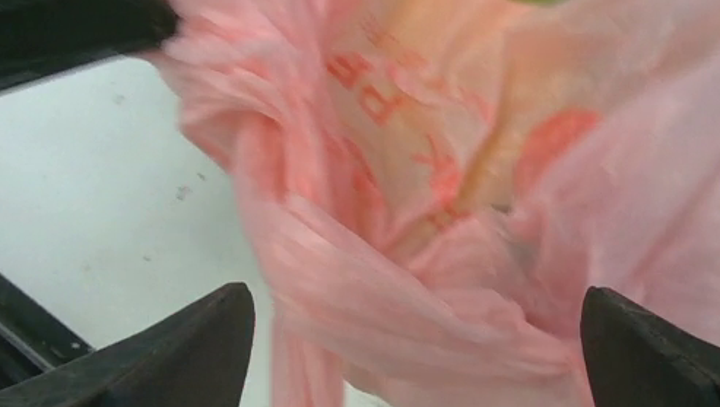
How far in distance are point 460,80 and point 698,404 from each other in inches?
6.44

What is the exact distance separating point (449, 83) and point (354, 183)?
0.164 ft

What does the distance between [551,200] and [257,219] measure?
86mm

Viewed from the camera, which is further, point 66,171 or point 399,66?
point 66,171

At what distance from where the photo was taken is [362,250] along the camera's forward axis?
185mm

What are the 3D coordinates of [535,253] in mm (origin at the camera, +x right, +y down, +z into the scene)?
(51, 14, 180)

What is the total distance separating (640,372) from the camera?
10.4 centimetres

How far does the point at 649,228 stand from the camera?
0.534 ft

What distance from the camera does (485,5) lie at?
228 millimetres

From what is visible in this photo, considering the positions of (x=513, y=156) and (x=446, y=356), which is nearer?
(x=446, y=356)

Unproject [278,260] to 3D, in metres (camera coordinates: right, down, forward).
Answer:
(-0.023, 0.017, 0.187)

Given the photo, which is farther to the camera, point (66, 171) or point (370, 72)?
point (66, 171)

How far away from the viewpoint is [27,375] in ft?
1.353

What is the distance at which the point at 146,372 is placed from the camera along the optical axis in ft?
0.314

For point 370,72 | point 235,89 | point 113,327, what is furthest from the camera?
point 113,327

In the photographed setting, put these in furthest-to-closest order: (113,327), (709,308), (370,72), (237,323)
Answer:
(113,327) > (370,72) > (709,308) > (237,323)

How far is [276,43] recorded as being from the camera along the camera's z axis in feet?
0.688

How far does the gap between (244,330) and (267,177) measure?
6.6 cm

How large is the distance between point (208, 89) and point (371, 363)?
0.102 m

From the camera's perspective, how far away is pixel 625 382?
111mm

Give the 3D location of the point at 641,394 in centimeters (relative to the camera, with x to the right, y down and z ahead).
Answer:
(4.8, 3.3, 10.3)

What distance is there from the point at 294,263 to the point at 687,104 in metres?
0.120

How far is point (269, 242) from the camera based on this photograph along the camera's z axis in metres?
0.188
